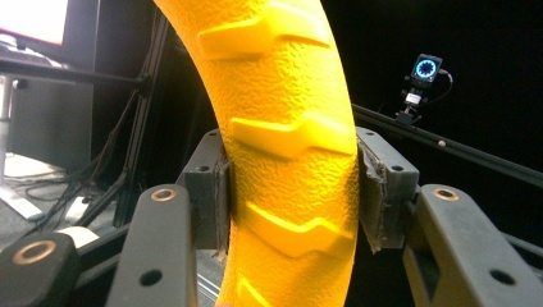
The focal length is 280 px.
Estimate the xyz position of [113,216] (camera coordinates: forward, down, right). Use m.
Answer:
(1.564, 0.363, -0.890)

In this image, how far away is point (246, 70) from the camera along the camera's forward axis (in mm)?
79

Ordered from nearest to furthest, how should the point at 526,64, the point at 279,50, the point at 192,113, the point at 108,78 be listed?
the point at 279,50 < the point at 526,64 < the point at 108,78 < the point at 192,113

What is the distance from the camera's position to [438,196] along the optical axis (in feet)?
0.24

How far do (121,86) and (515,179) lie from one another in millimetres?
1511

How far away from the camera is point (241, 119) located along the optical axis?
0.271 feet

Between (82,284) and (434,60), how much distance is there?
1.03 meters

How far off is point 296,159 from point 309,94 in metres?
0.02

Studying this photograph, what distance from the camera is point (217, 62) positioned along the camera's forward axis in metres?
0.08

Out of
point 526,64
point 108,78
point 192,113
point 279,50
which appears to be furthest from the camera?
point 192,113

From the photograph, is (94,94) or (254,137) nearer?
(254,137)

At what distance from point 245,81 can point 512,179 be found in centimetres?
106.9

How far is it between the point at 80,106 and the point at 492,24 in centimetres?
182.5

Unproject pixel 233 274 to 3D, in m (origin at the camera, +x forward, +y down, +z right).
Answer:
(0.093, 0.041, -0.012)

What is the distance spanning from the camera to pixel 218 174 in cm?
8.2

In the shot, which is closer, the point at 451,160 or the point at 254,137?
the point at 254,137

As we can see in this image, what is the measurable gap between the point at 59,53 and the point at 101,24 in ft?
1.22

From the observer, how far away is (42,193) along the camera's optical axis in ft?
5.17

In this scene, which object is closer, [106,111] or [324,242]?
[324,242]

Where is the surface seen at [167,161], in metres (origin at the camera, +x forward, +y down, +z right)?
(1.492, 0.048, -0.555)

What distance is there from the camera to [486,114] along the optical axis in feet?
2.82

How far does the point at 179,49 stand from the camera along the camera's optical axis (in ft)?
4.33

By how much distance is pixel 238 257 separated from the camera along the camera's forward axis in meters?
0.09
